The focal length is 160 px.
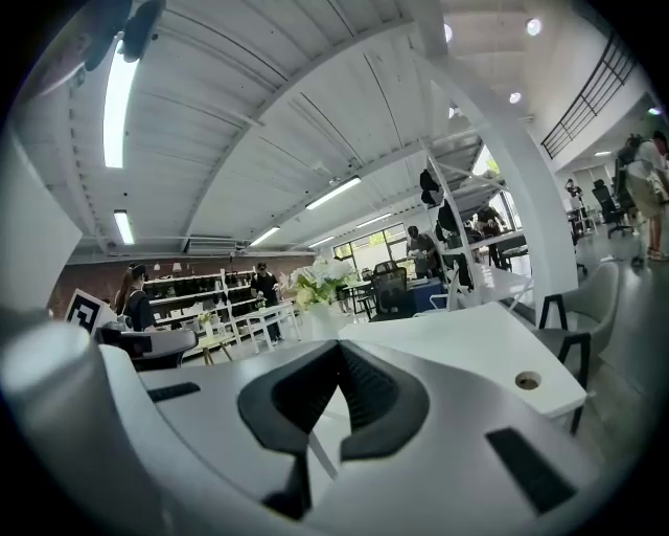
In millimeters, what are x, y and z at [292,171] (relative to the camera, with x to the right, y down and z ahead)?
(-780, -1535, 2317)

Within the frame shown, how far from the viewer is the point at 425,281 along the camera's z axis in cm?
203.5

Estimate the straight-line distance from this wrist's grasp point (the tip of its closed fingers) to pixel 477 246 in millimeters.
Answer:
1284

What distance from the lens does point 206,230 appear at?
3.14m

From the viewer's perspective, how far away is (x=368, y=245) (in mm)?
4789

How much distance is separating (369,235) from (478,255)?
392.3cm

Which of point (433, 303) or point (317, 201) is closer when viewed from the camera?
point (433, 303)

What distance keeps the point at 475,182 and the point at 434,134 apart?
1645 millimetres

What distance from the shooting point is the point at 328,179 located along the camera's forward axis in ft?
9.24

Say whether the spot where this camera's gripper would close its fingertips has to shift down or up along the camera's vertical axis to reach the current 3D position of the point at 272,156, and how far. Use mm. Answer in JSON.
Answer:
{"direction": "up", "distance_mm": 1577}

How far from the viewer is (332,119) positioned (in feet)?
5.06

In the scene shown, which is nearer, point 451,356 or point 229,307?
point 451,356

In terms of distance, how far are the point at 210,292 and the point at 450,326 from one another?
4.56 meters

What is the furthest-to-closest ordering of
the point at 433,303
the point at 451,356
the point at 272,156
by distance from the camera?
the point at 272,156 → the point at 433,303 → the point at 451,356

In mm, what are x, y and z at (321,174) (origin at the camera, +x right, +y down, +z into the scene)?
(-329, -1625, 2607)

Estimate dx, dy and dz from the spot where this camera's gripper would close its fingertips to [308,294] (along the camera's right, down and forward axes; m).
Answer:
(-0.086, 0.038, 0.360)

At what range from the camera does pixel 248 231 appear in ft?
13.16

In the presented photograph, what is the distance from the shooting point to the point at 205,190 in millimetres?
1793

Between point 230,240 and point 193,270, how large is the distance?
4.078 ft

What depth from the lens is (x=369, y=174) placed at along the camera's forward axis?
260.3 cm

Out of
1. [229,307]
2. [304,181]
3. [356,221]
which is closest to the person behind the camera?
[304,181]

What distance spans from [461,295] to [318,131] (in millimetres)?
2531

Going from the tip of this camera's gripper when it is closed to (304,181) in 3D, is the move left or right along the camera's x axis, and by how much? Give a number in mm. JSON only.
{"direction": "left", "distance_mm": 639}

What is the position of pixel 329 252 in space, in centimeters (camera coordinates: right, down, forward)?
(-31.7, -38.1, 504.4)

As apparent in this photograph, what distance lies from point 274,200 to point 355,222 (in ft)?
8.26

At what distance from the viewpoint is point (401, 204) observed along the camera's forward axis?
15.146 feet

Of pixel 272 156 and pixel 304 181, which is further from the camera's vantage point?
pixel 304 181
